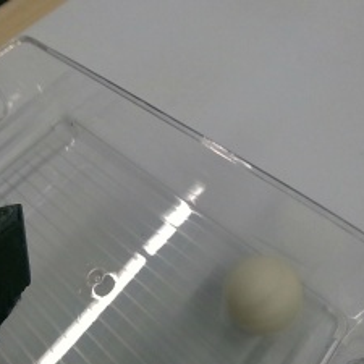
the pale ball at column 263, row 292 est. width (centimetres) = 3.6
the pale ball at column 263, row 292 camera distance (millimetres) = 163
